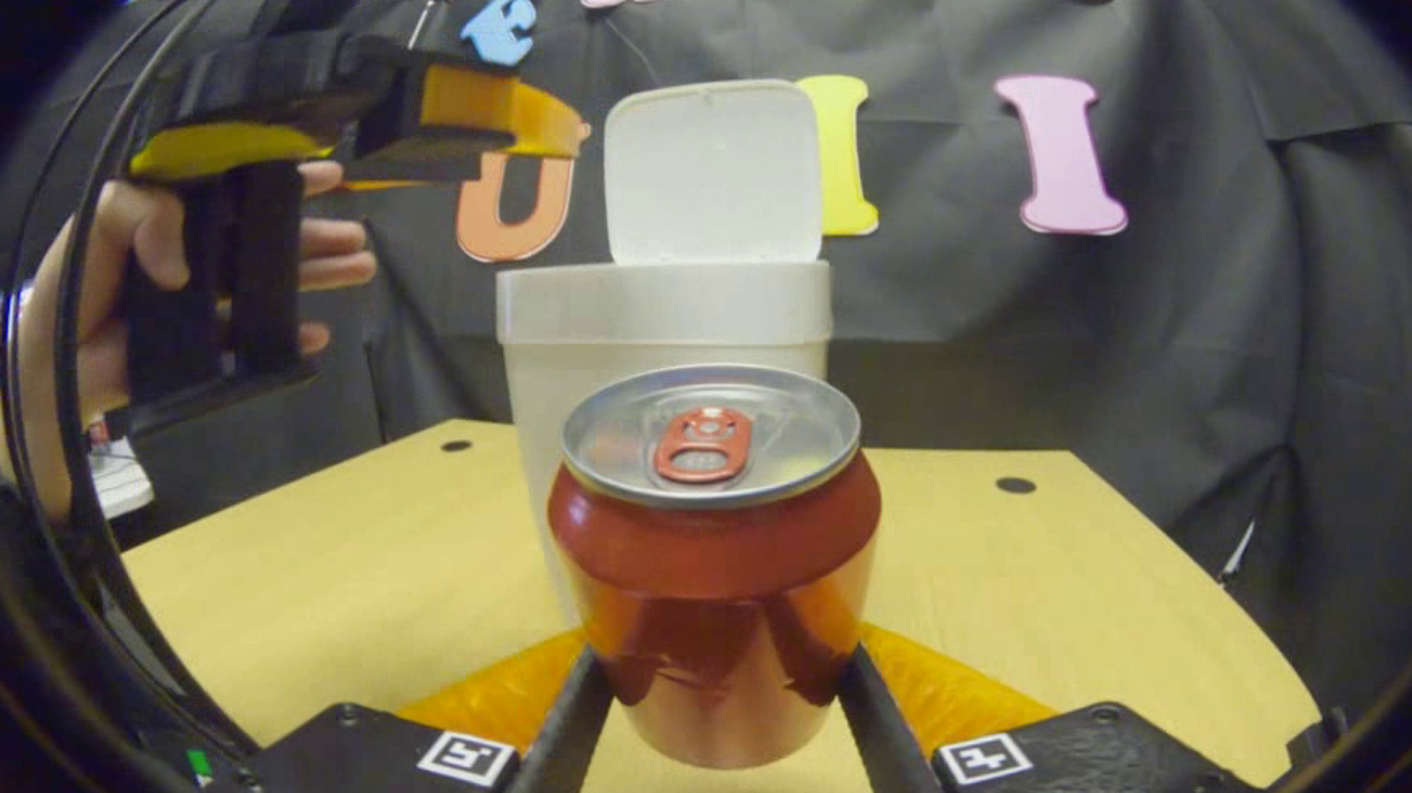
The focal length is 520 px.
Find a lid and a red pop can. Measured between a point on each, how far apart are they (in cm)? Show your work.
Lid: at (693, 437), depth ≈ 9.3 cm
Red pop can: at (714, 506), depth ≈ 7.9 cm
Gap across the image ≈ 1.2 cm
Depth gap = 9.3 - 7.9 = 1.4 cm
Total distance = sqrt(gap across the image^2 + depth gap^2) = sqrt(1.2^2 + 1.4^2) = 1.8 cm
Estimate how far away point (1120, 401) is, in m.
0.63
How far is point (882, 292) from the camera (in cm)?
71.1
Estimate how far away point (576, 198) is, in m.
0.83
